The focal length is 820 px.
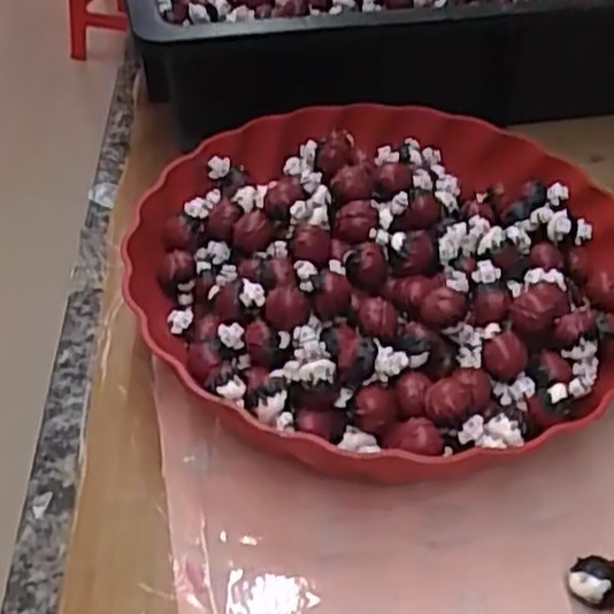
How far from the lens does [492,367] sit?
348 millimetres

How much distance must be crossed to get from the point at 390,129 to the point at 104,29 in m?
2.107

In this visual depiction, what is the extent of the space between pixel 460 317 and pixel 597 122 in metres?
0.311

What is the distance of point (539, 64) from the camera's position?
517 millimetres

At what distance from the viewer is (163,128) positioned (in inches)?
22.52

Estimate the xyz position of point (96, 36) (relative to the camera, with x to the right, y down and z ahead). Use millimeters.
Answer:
(-602, -776, 2374)

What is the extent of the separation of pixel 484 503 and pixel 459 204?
168 mm

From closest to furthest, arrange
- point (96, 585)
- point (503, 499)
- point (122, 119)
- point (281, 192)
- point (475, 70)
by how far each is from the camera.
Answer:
point (96, 585) < point (503, 499) < point (281, 192) < point (475, 70) < point (122, 119)

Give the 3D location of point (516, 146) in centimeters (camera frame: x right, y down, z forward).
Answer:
(12.0, -9.2, 45.9)

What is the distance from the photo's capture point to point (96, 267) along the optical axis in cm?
44.9

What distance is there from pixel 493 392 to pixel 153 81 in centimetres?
30.7

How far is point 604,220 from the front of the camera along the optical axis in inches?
16.81

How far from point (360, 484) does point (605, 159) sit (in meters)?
0.328

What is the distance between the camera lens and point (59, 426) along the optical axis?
1.237 feet

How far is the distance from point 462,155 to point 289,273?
0.549ft

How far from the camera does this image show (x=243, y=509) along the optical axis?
33.6 centimetres

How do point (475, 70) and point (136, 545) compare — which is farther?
point (475, 70)

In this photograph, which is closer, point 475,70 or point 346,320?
point 346,320

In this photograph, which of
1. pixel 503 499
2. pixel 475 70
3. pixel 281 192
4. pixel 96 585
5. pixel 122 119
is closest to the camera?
pixel 96 585

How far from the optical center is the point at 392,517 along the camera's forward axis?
335 millimetres

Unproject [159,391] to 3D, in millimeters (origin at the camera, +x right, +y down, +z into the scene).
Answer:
(-67, 38, 381)

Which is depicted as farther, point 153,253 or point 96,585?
point 153,253

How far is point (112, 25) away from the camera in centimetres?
234.2
